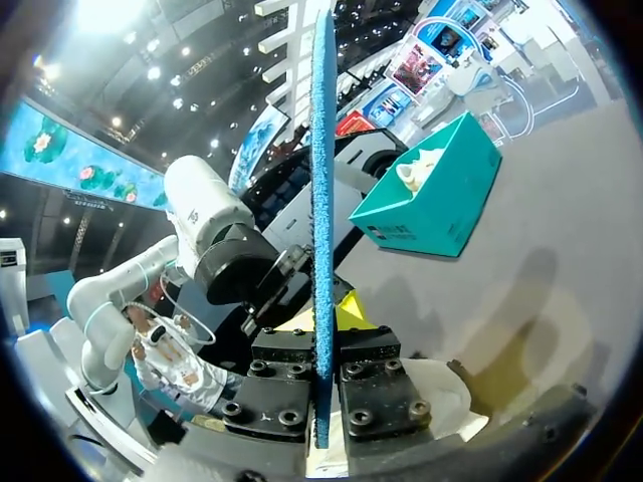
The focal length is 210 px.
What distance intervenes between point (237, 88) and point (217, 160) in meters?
2.416

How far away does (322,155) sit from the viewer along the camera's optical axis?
0.067 m

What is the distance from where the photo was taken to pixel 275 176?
2624 mm

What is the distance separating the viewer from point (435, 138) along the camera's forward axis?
1.584 feet

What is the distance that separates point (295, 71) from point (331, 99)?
7.714 metres

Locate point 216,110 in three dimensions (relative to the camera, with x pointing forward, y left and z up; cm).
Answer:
(490.1, 319.6, 351.6)

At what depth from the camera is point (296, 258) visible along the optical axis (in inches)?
8.55

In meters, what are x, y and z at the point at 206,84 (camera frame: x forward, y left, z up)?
(3.982, 3.164, 3.881)

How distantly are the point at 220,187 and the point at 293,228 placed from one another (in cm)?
225.1

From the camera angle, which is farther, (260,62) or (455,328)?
(260,62)

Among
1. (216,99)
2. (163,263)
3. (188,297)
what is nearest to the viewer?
(163,263)

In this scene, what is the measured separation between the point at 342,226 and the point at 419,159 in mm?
2079

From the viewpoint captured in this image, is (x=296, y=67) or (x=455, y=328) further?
(x=296, y=67)

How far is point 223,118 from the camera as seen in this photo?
5313 mm

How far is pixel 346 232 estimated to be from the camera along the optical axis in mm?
2674

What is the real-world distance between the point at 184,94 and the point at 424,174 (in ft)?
19.796

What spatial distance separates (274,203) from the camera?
2.718 meters

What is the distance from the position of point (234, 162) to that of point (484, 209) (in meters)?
7.113

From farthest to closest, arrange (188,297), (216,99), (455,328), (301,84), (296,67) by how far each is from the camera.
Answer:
(301,84)
(296,67)
(216,99)
(188,297)
(455,328)

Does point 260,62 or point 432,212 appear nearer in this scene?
point 432,212

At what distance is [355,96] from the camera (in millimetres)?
6677

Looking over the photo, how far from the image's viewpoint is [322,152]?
0.067m

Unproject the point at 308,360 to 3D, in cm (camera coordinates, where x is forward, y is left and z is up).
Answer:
(7.4, 0.7, -5.2)
